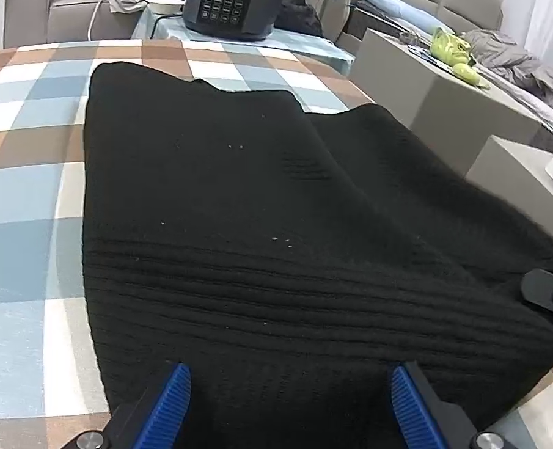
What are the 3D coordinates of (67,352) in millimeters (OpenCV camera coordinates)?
(-109, 62, 169)

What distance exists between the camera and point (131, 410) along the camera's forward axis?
0.081 meters

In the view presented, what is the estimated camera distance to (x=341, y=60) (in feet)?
3.787

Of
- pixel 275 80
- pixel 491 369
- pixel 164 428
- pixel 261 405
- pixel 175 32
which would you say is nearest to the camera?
pixel 164 428

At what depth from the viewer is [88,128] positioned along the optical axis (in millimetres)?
262

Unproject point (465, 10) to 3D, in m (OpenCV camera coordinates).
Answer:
(1.908, -2.312, 3.189)

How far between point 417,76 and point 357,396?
930 millimetres

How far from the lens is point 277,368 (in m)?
0.140

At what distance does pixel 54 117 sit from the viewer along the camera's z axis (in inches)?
12.85

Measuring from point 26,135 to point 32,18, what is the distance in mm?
1408

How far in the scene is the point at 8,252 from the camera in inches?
7.92

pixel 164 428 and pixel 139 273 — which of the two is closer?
pixel 164 428

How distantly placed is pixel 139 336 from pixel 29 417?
0.073 m

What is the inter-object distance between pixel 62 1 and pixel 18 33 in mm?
224

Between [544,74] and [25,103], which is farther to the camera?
[544,74]

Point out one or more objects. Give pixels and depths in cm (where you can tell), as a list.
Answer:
- black rice cooker (235, 0): 96.8 cm
- black knit sweater (250, 264)

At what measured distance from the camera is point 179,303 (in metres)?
0.165

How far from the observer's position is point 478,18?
331.1 cm
